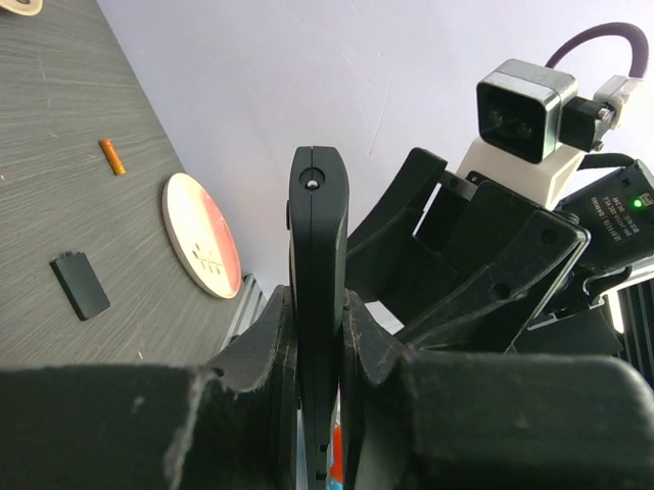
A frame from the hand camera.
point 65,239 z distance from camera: 354 mm
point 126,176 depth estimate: 491 mm
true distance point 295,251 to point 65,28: 574 mm
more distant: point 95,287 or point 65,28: point 65,28
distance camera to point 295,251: 84 mm
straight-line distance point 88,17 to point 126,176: 253 mm
